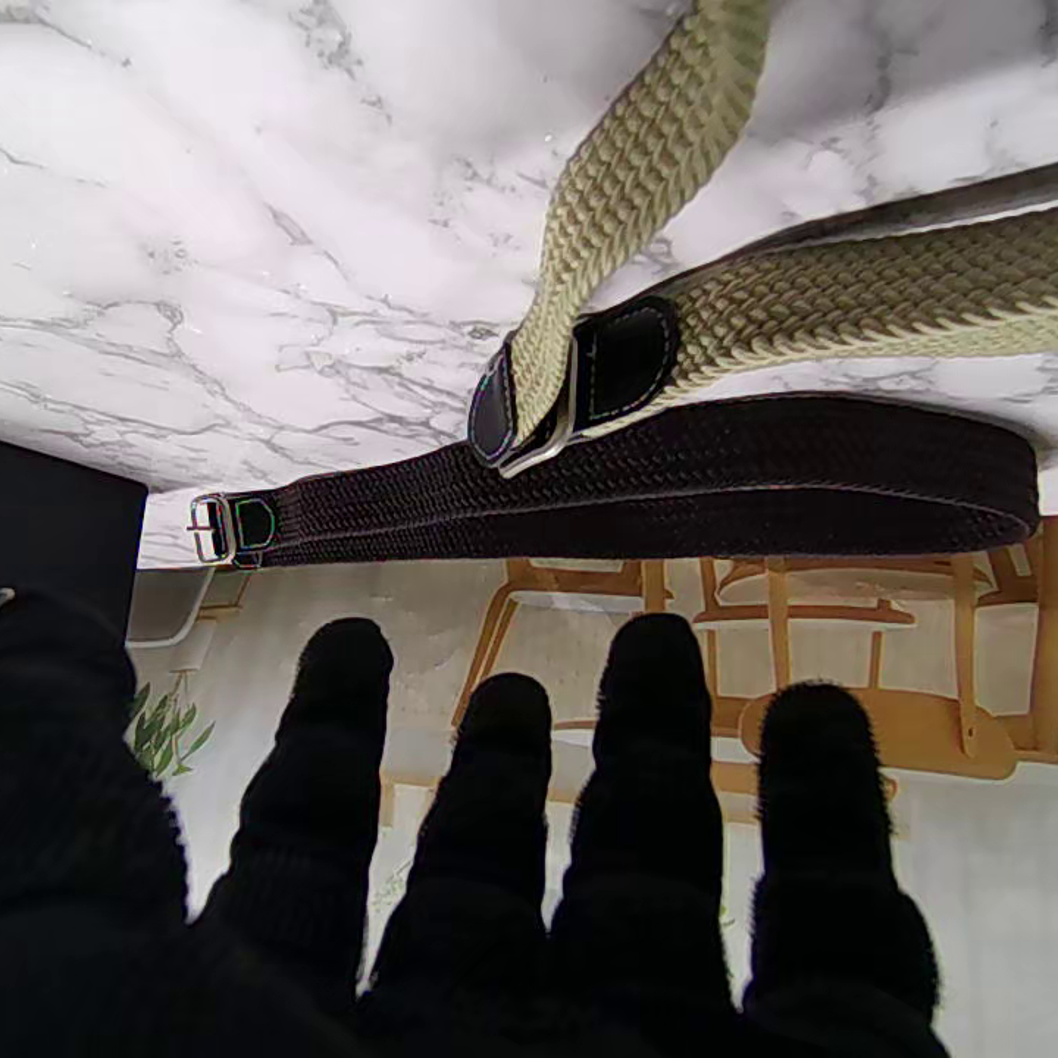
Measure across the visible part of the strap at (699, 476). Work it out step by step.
Real span ≈ 33.3 cm
Edges: (292, 484), (1035, 471)
Span in pixels = √((1035 - 292)² + (484 - 471)²) = 743 px
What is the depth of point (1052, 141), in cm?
15.6
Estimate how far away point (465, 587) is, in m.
0.77
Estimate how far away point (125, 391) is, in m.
0.33
